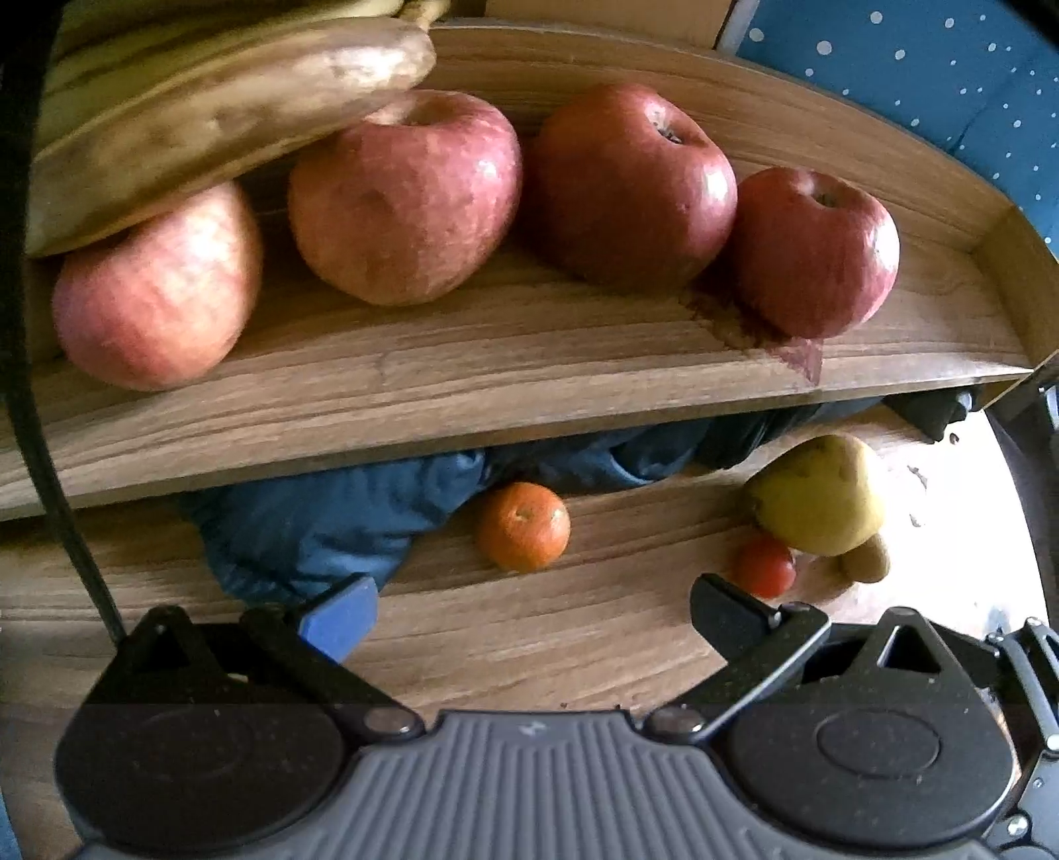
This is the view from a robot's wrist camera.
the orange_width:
34mm
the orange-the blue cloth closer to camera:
the blue cloth
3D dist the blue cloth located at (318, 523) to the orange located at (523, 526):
68mm
